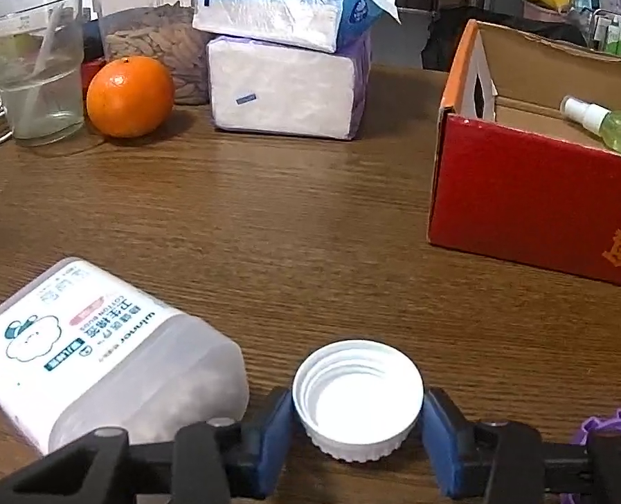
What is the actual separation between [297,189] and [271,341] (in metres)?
0.115

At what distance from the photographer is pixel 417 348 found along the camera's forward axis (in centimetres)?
19.9

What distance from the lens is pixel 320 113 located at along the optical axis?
33.4cm

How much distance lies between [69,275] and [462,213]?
0.170 meters

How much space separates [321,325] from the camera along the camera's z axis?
210mm

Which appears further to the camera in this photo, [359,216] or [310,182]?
[310,182]

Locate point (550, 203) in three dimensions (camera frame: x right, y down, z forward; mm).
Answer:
(106, -22, 213)

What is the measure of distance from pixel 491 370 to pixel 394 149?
186 millimetres

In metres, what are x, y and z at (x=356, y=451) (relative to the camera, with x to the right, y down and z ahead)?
(0.012, 0.057, 0.141)

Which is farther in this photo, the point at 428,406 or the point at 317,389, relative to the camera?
the point at 317,389

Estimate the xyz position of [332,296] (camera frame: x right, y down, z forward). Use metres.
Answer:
(0.010, 0.019, 0.224)

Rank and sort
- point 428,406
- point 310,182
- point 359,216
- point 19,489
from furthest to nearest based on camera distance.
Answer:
point 310,182
point 359,216
point 428,406
point 19,489

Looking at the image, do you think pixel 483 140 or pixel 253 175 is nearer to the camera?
pixel 483 140

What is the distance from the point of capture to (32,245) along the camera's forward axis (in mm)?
255

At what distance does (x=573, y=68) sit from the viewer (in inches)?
14.42

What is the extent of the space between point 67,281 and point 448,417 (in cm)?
13.2

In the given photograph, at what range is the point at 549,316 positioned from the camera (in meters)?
0.211

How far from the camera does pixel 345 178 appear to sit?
30.4 cm

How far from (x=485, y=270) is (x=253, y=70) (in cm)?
19.6

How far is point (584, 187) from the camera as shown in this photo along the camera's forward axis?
20.1 cm

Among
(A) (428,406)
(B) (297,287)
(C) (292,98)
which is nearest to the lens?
(A) (428,406)

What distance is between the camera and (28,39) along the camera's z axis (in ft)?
1.005

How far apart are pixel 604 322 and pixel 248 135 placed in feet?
0.828
